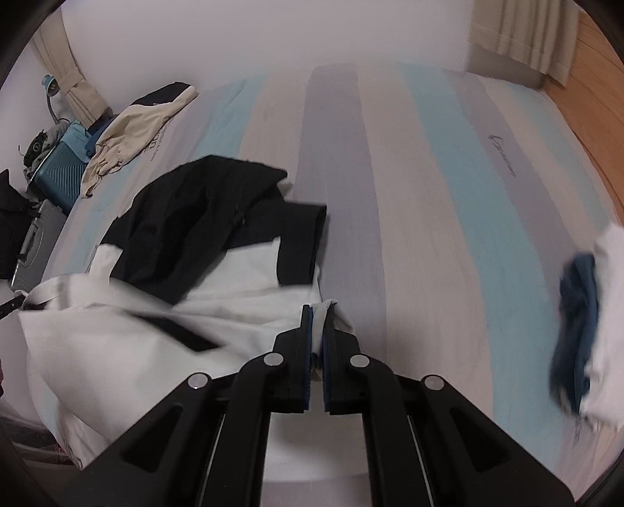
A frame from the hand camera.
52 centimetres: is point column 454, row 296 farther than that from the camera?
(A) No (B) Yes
(A)
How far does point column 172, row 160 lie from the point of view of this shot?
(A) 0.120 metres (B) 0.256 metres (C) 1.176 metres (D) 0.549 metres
(D)
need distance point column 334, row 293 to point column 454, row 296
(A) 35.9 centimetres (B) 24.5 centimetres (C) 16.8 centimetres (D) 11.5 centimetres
(C)
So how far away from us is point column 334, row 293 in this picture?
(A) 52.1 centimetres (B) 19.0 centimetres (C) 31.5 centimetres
(C)
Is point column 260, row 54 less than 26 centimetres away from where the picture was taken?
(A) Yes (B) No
(B)
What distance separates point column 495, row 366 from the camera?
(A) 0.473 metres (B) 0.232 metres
(B)
